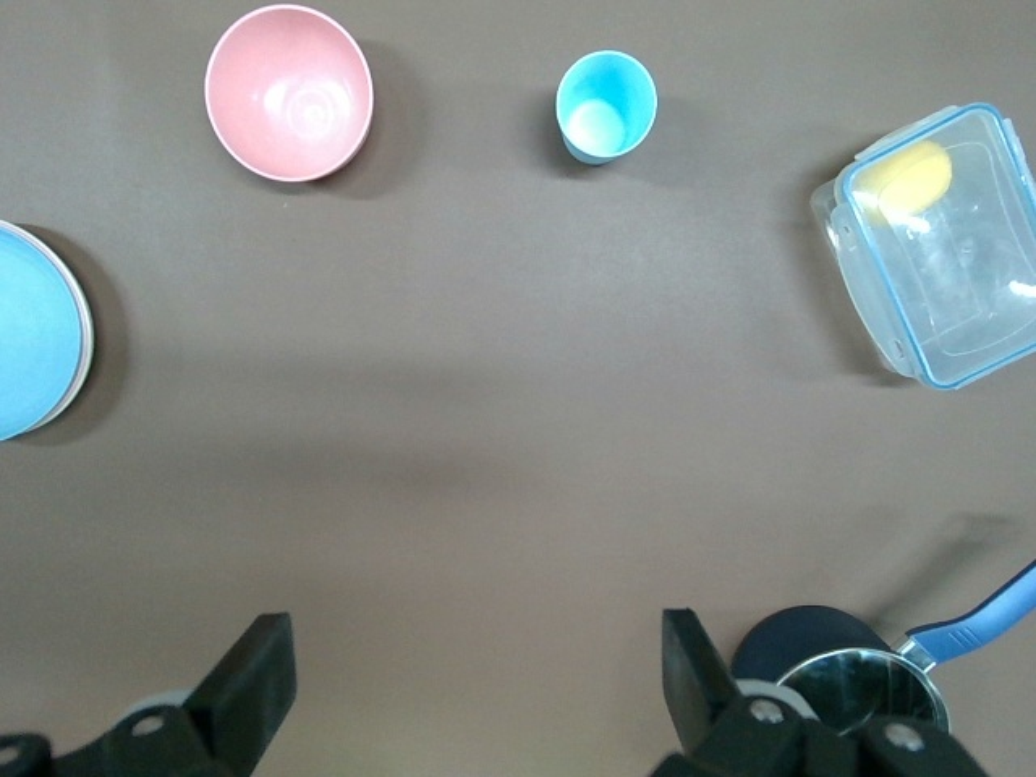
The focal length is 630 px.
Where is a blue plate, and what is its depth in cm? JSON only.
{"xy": [28, 350], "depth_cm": 55.8}
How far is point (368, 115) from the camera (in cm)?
52.5
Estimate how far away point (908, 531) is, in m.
0.606
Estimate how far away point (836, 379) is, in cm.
58.7
